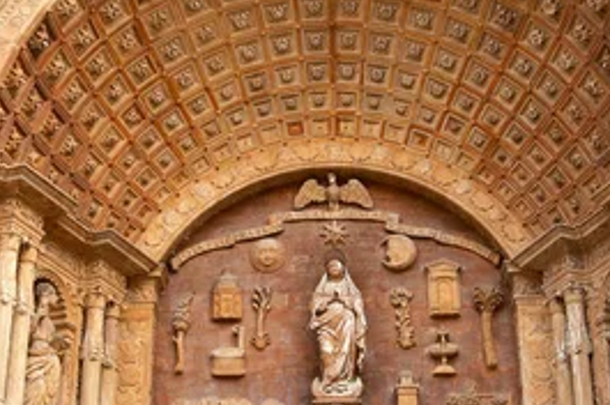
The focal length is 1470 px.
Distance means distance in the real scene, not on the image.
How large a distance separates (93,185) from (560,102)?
470 centimetres

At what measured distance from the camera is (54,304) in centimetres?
1381

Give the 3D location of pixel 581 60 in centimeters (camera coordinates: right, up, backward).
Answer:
(268, 137, -1421)

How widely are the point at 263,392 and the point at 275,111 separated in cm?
299

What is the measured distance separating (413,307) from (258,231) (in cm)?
181

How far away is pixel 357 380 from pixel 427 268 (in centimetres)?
160

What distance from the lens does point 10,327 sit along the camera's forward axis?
12.8 m

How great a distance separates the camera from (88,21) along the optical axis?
1416 centimetres

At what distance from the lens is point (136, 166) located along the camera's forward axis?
1509cm

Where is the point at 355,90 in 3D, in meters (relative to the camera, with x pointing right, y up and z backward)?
(0.54, 1.19, -15.68)

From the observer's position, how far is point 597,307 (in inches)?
547

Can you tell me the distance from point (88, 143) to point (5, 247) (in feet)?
6.33

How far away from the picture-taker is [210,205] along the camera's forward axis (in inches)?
612

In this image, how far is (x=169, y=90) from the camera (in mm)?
15112

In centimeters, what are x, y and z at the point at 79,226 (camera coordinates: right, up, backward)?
(-210, -22, -1380)

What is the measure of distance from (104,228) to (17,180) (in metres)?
1.69

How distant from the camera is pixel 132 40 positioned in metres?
14.6

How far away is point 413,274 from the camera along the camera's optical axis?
1540cm
